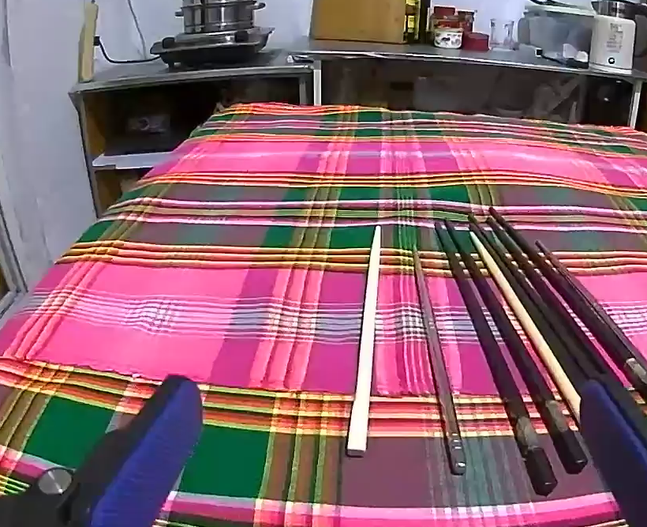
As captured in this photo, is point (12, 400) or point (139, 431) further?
point (12, 400)

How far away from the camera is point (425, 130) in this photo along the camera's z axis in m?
0.59

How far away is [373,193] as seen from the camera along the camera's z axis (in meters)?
0.41

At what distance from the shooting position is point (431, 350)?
23.9cm

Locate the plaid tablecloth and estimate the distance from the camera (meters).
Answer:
(270, 300), 0.284 meters

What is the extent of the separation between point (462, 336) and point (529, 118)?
1.55 m

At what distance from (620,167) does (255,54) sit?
107.2 cm

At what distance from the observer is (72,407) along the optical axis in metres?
0.21

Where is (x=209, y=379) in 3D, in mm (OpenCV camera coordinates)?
(-56, 56, 228)

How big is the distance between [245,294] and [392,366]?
0.336 ft

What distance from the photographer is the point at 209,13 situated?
1.29 m

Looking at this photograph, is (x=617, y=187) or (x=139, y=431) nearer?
(x=139, y=431)

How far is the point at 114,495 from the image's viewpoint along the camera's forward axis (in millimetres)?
70

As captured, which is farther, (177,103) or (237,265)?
(177,103)

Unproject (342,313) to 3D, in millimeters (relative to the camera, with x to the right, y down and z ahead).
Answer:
(10, 28, 271)

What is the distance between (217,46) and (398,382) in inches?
48.78

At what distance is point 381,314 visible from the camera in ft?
0.88

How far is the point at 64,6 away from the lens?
1.09 m
